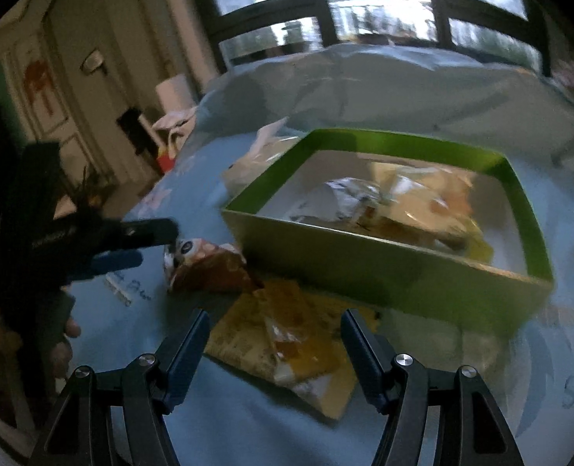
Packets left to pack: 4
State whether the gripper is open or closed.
Open
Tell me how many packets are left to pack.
4 packets
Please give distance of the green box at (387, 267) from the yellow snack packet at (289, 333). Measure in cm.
I get 7.9 cm.
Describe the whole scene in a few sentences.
A green open-topped box holding shiny wrapped packets sits on a blue surface, with more packets lying beside and in front of it. Black gripper fingers reach in from the bottom edge, and a dark mechanical device is at the left. Windows and part of a room are visible in the background.
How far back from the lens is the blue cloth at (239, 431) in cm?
The camera is 11.8 cm from the blue cloth at (239, 431).
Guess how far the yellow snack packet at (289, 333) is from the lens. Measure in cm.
About 15.5 cm.
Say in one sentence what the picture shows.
The picture shows a black gripper in front of some shiny packets and a green open box on a blue surface.
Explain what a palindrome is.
A palindrome is a word or phrase that reads the same forwards and backwards.
